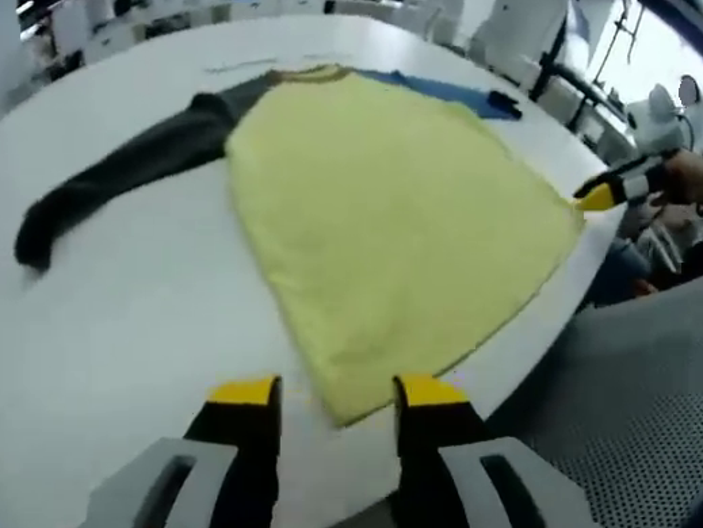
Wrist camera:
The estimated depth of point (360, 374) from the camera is 0.15 m.
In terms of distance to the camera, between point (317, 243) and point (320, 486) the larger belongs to point (317, 243).
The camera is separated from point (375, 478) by 0.12 m.
